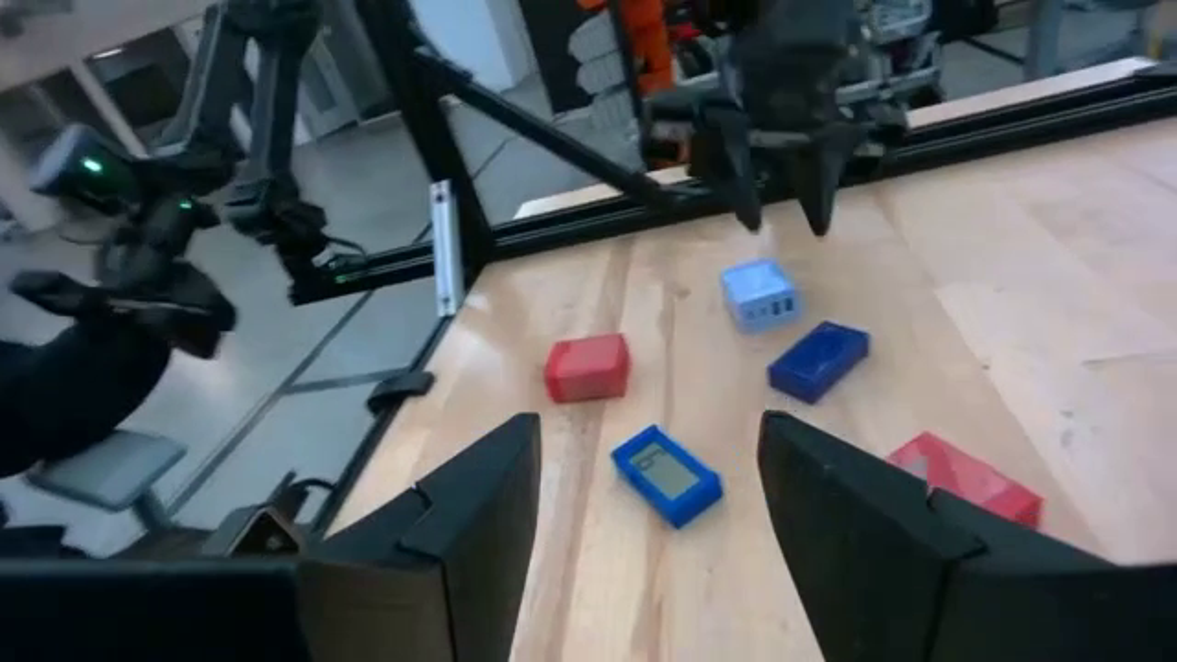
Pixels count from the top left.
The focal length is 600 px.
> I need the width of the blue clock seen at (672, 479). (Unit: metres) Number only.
0.04
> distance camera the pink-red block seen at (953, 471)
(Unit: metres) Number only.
0.26
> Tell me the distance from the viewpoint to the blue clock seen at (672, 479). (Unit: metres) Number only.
0.33
